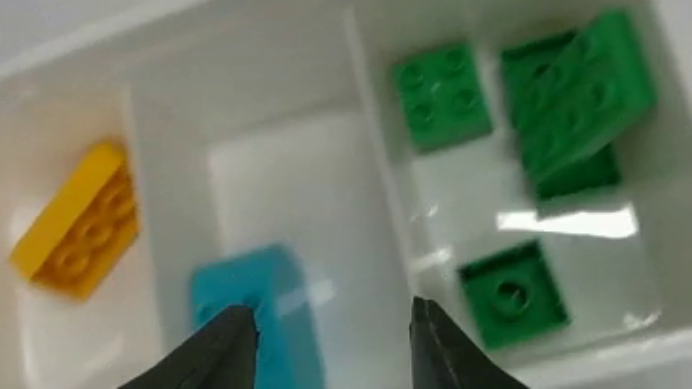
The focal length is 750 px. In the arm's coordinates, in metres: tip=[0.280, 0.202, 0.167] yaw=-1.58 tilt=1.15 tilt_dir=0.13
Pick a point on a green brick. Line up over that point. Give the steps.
Green brick: at (512, 293)
Spot straight below the gripper: (456, 364)
Gap right in the image ~ 0.025 m
Gap up in the image ~ 0.022 m
Image right, in the arm's axes = (cos(yaw), sin(yaw)) = (cos(-1.58), sin(-1.58)) = (-0.009, -1.000)
Image up, in the arm's axes = (-sin(yaw), cos(yaw)) = (1.000, -0.009)
Move = gap right * image right + gap up * image up = 0.025 * (-0.009, -1.000) + 0.022 * (1.000, -0.009) = (0.022, -0.025) m
Target = tip + move = (0.280, 0.202) + (0.022, -0.025) = (0.302, 0.177) m
Length of the move = sqrt(0.022**2 + (-0.025)**2) = 0.033 m
Lined up already (within 0.02 m)? 0.033 >= 0.02, so no
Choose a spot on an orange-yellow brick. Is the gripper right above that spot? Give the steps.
Orange-yellow brick: at (86, 226)
Spot straight below the gripper: (456, 364)
Gap right in the image ~ -0.143 m
Gap up in the image ~ 0.057 m
Image right, in the arm's axes = (cos(yaw), sin(yaw)) = (cos(-1.58), sin(-1.58)) = (-0.009, -1.000)
Image up, in the arm's axes = (-sin(yaw), cos(yaw)) = (1.000, -0.009)
Move = gap right * image right + gap up * image up = -0.143 * (-0.009, -1.000) + 0.057 * (1.000, -0.009) = (0.058, 0.142) m
Target = tip + move = (0.280, 0.202) + (0.058, 0.142) = (0.338, 0.344) m
Length of the move = sqrt(0.058**2 + 0.142**2) = 0.153 m
Lined up (within 0.02 m)? 0.153 >= 0.02, so no
